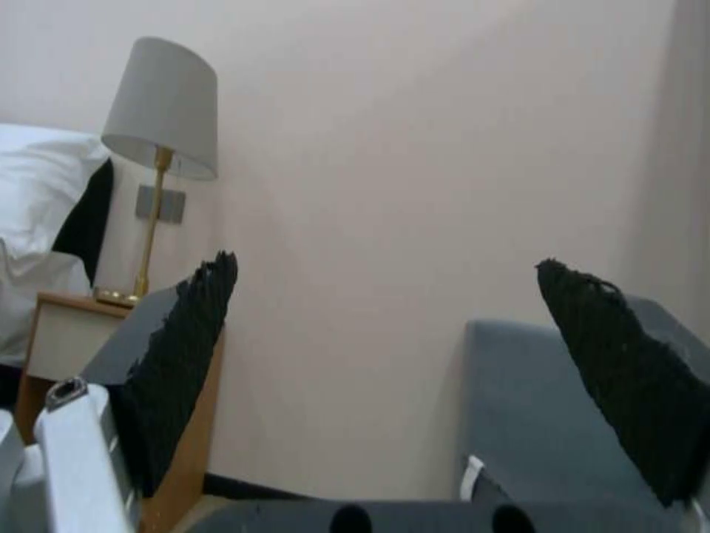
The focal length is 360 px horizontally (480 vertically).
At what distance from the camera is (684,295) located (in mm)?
1230

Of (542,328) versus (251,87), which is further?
(251,87)

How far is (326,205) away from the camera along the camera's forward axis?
51.14 inches

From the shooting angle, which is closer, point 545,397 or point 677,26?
point 545,397

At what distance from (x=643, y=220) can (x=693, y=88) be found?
413 millimetres

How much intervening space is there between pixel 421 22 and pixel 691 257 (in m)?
1.132

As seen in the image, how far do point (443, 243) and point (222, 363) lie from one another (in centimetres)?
83.3

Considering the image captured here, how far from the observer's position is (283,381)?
1.242m

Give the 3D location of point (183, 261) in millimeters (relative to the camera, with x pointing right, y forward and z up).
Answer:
(-623, 1295, 15)

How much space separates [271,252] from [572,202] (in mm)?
1081

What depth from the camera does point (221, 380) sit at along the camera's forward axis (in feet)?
4.086

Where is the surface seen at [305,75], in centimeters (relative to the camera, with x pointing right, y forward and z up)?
(-18.8, 133.9, 53.7)

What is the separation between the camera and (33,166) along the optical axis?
109.4 centimetres

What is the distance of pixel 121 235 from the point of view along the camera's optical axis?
4.266ft

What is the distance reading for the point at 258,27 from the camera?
4.443 feet

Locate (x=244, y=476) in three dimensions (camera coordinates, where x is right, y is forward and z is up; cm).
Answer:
(-37.8, 120.9, -53.0)

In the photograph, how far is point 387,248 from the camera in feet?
4.193

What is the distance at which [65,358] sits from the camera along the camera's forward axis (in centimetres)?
92.5

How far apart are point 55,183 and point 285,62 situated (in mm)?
809

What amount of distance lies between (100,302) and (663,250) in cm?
178.4
